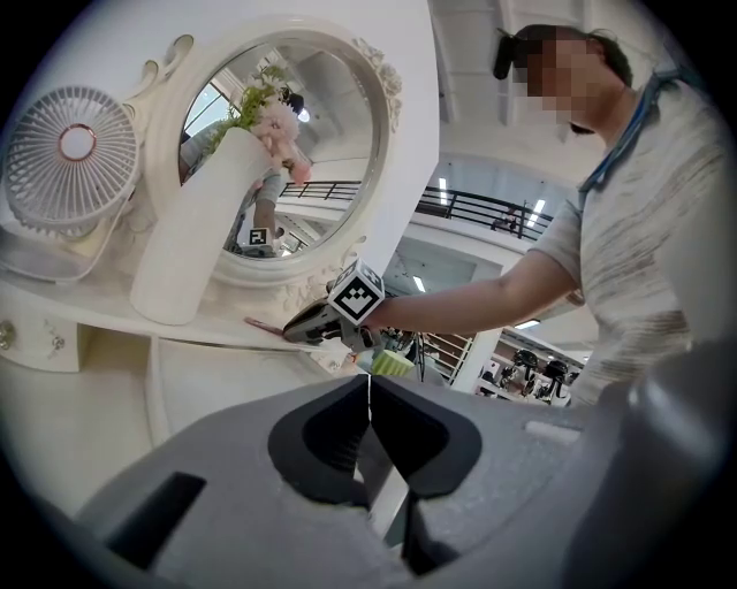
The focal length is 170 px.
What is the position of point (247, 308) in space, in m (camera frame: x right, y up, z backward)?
(-0.254, -0.038, -0.318)

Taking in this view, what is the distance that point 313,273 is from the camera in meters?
0.428

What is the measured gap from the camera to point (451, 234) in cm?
262.7

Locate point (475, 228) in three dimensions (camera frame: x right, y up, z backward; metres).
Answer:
(1.685, 0.999, -2.449)

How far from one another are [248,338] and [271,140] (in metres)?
0.277

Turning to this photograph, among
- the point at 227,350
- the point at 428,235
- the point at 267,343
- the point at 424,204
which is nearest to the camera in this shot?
the point at 227,350

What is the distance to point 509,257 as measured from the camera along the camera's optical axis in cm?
216.0

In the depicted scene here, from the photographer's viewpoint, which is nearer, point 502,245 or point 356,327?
point 356,327

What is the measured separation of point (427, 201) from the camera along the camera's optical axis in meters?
3.295

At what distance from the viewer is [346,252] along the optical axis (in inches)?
19.69

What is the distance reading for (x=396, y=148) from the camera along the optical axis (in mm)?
485

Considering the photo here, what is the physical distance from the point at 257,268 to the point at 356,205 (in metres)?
0.333

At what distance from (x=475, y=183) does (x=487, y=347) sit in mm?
3738

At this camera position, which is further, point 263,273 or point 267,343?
point 263,273

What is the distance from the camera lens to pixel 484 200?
280.9 centimetres

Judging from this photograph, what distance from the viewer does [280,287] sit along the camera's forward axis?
369 millimetres

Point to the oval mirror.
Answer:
[288, 151]

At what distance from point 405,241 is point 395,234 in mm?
2531
